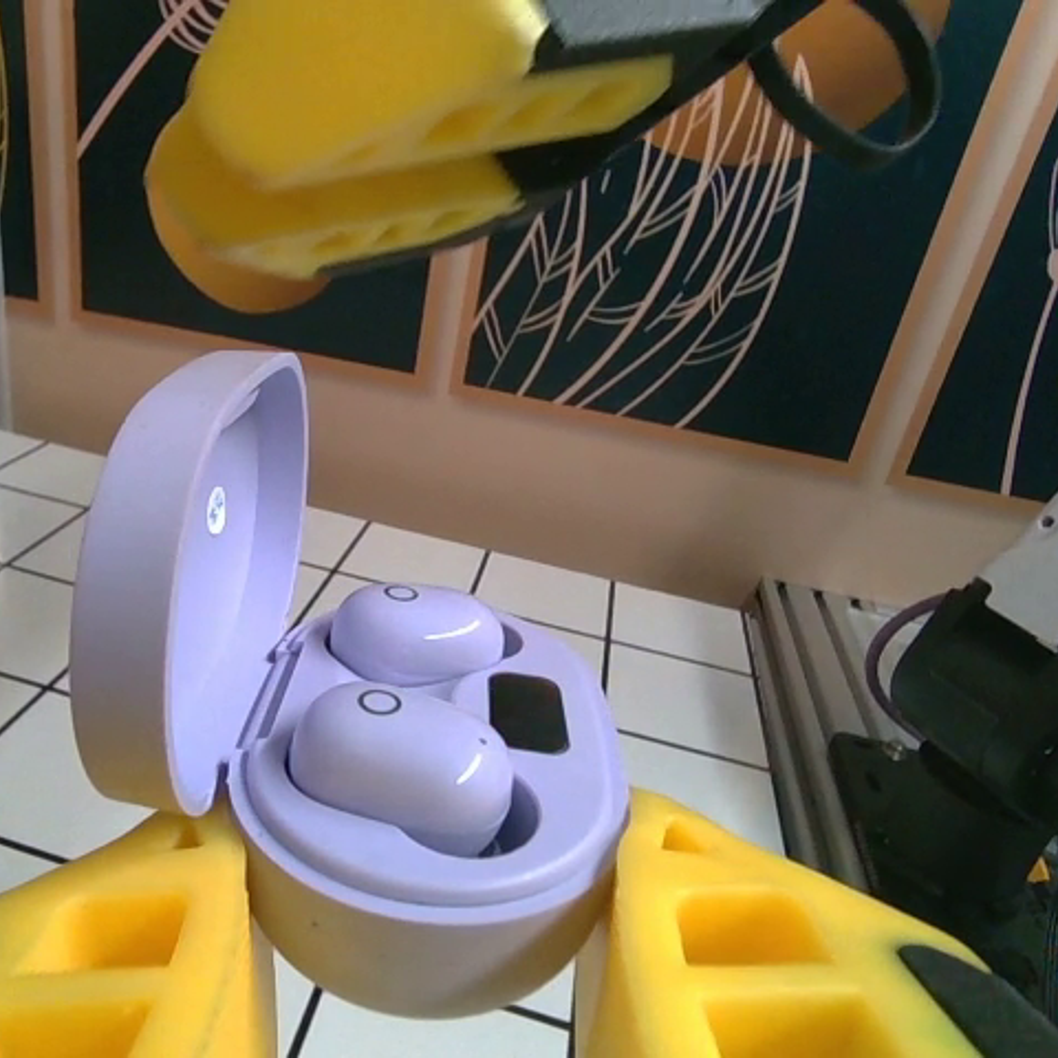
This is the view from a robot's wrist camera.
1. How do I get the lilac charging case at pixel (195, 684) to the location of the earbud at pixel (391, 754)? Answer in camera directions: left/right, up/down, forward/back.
right by 20 mm, down by 4 mm, back by 10 mm
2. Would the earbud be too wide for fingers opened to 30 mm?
nope
